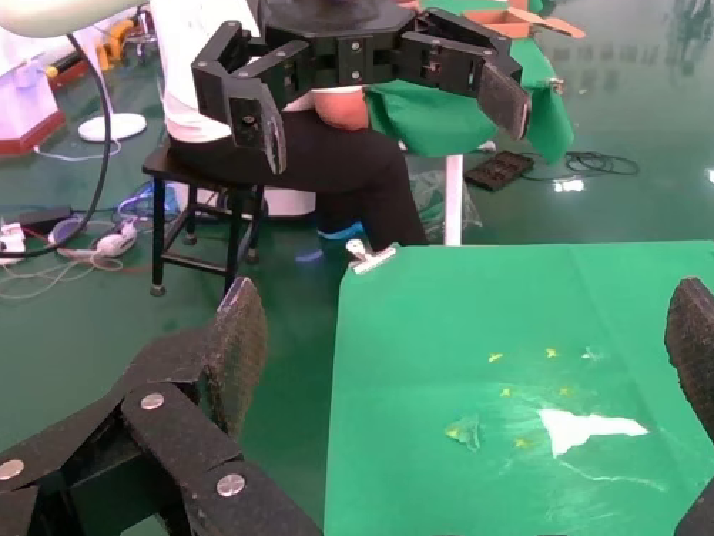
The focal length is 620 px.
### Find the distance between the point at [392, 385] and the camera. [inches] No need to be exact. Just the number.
28

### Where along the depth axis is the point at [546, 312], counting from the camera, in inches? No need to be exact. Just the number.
31

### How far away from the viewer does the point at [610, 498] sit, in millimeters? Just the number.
563

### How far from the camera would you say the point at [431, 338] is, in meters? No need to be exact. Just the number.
0.77

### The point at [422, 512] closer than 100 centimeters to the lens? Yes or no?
Yes

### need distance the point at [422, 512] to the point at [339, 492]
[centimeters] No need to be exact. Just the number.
8

